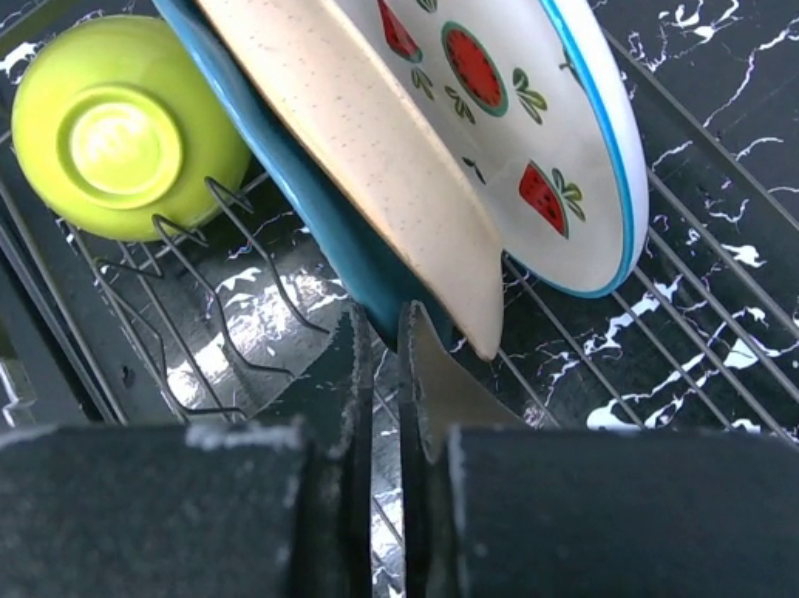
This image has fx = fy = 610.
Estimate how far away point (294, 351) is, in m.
0.328
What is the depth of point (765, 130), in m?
0.314
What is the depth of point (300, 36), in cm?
14.3
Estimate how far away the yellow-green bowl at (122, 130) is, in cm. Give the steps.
True size ~ 9.3 cm
Edge pixels: (57, 39), (176, 221)
Apparent size = sqrt((176 - 57)**2 + (221 - 39)**2) = 217 px
Depth = focal length * true size / apparent size = 610 * 9.3 / 217 = 26.1 cm
